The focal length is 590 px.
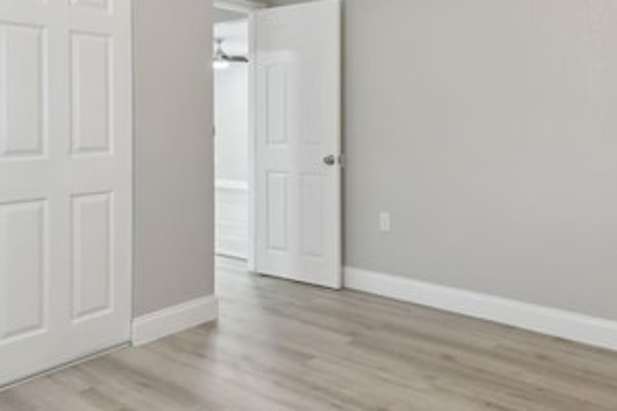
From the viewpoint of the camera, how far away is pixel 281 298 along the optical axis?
434 centimetres

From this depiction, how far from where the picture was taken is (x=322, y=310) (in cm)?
405

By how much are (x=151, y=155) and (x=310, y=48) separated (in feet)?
5.32

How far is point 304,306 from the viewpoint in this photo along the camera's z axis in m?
4.15

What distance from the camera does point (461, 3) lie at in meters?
3.72

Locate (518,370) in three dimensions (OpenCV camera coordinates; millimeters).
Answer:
(1071, 818, 3077)

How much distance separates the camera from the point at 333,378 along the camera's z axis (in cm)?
301

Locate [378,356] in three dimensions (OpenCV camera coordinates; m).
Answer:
(0.38, 0.79, 3.28)

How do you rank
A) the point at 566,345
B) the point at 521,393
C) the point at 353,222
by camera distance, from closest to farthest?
the point at 521,393, the point at 566,345, the point at 353,222

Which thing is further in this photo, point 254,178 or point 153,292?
point 254,178

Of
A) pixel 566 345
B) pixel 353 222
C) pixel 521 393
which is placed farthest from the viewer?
pixel 353 222

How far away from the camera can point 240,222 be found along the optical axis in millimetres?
7329

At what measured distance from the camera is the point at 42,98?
115 inches

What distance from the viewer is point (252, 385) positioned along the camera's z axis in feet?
9.71

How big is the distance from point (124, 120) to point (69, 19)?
1.98 ft

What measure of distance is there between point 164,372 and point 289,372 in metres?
0.63

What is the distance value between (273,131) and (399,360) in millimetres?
2215

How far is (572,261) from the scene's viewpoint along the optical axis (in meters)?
3.45

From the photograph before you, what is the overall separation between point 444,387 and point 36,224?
213 cm

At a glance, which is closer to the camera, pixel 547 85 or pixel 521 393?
pixel 521 393

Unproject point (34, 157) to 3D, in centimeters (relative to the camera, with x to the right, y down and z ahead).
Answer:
(-134, -25, 293)

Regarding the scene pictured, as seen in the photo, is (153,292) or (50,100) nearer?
(50,100)

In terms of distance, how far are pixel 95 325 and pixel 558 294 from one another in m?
2.62
